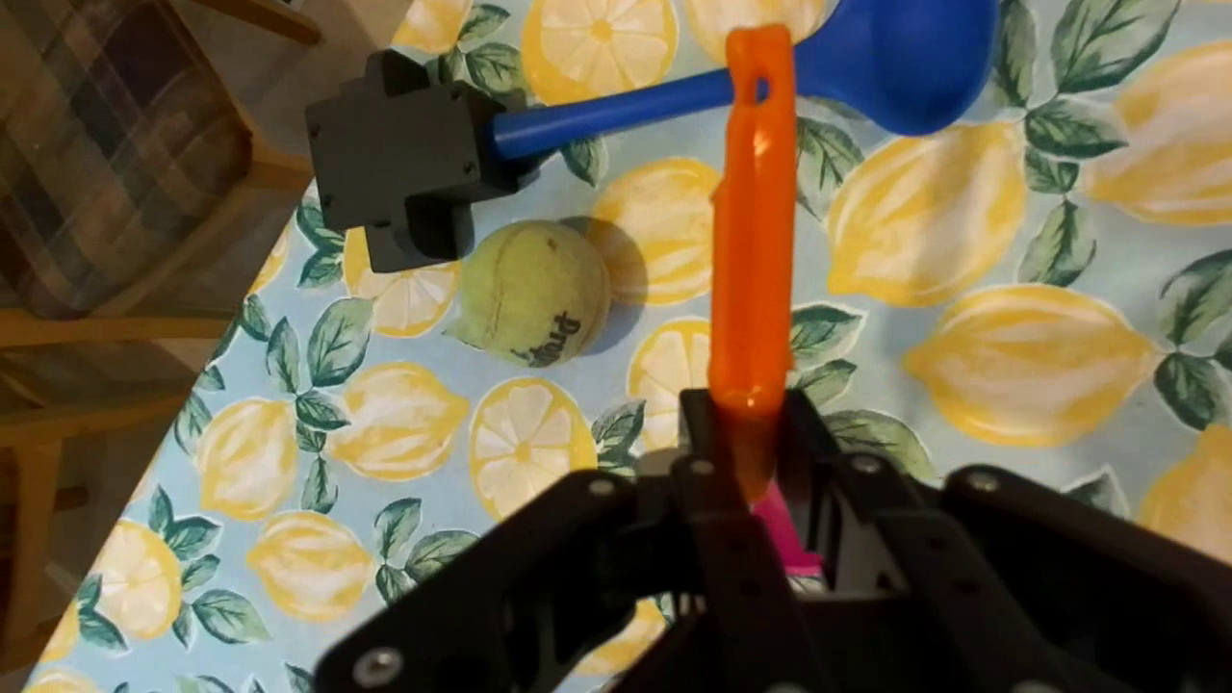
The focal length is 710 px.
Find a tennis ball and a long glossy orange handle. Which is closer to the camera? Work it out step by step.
Tennis ball: pixel (536, 285), depth ≈ 28.7 cm
Long glossy orange handle: pixel (755, 195), depth ≈ 14.6 cm
Depths: 14.6 < 28.7
Closer to the camera: long glossy orange handle
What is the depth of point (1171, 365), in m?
0.277
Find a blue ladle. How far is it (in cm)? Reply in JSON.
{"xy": [896, 59], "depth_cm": 28.3}
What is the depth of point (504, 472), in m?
0.368
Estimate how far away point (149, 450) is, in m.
1.434
